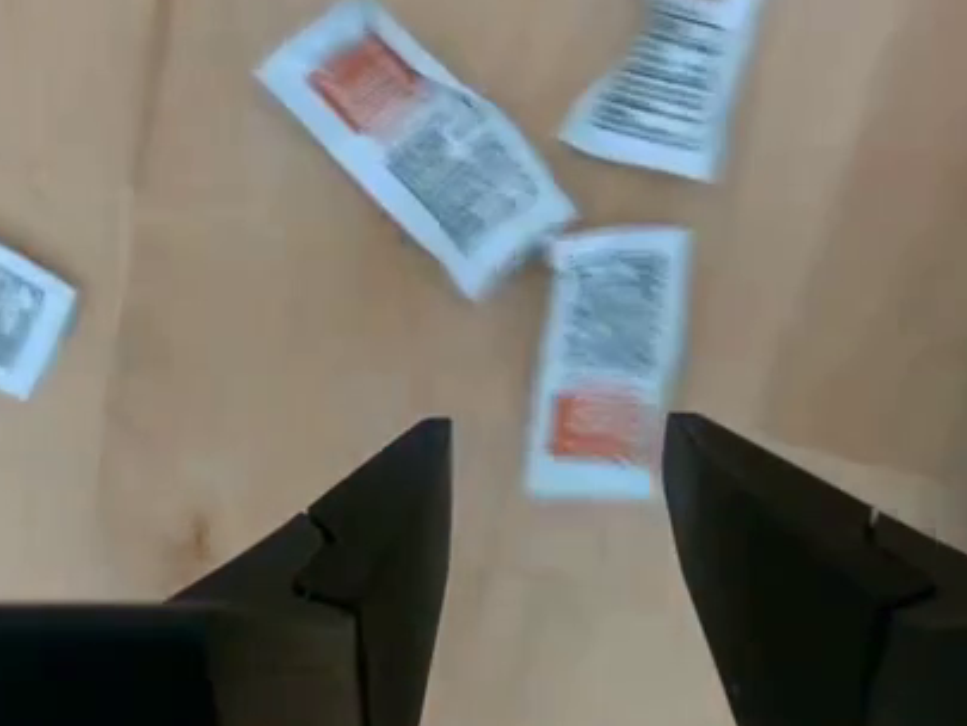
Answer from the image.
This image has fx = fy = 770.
Question: Q: in the tool frame, how should the end effector translate to align with the white packet near (421, 139)? Answer in m.
Answer: Left 0.022 m and up 0.033 m

Question: How far is it, along the gripper's heading, from the fingertips to the white packet near (421, 139)? Answer in m.
Answer: 0.061 m

